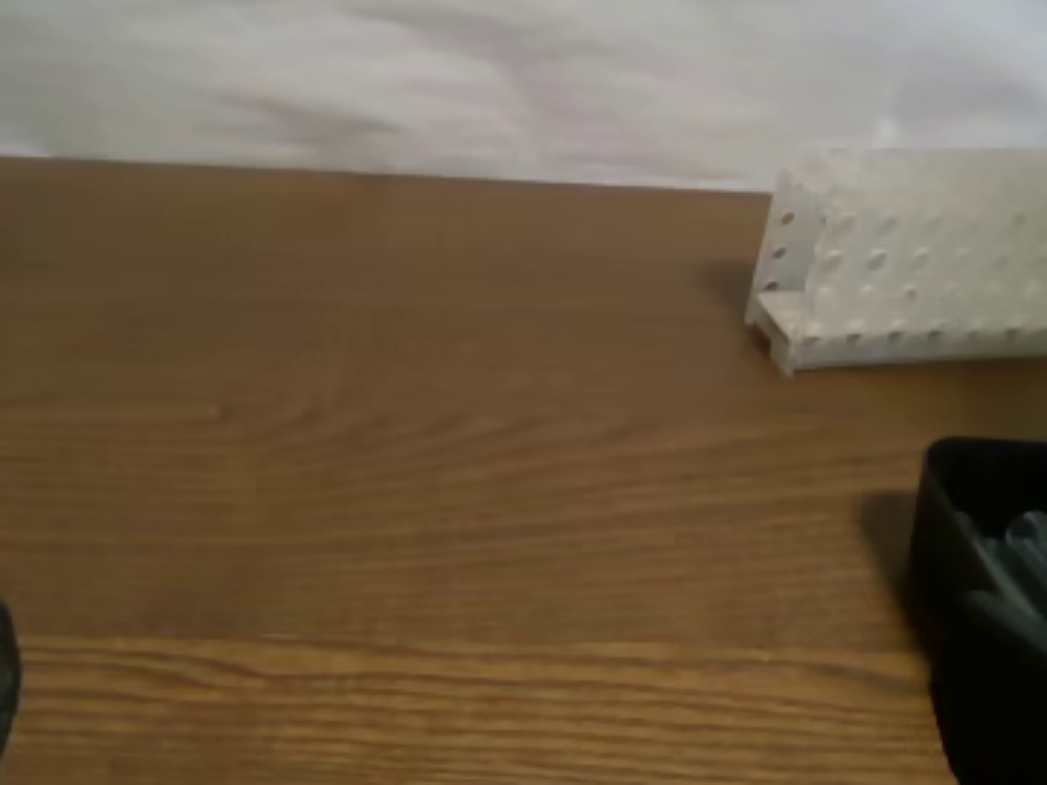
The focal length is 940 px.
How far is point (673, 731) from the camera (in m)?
0.288
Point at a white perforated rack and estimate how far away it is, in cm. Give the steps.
Pixel: (943, 254)
Endpoints: (953, 151), (962, 355)
Apparent size = sqrt((962 - 953)^2 + (355 - 151)^2) = 204 px
Actual size: about 10.1 cm
Distance = focal length * actual size / apparent size = 940 * 10.1 / 204 = 46.5 cm
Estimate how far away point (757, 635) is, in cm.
32.0
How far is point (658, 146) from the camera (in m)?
0.626
